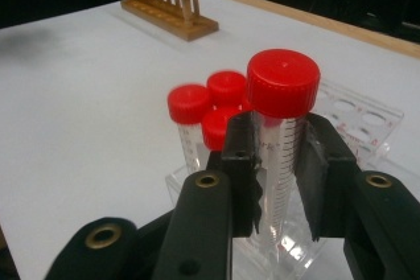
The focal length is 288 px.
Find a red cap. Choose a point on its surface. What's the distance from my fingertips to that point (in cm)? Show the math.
Where the fingertips would meet: at (270, 137), depth: about 11.2 cm
Red cap: at (283, 82), depth: about 7.3 cm
Forward = object depth - fingertip depth = 7.3 - 11.2 = -3.9 cm
Right of the fingertips: about 0.0 cm
Down from the fingertips: about -1.6 cm
Straight-line distance = sqrt(forward^2 + right^2 + down^2) = sqrt((-3.9)^2 + 0.0^2 + (-1.6)^2) = 4.2 cm
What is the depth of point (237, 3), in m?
0.622
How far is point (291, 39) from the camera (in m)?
0.477
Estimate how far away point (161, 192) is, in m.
0.245
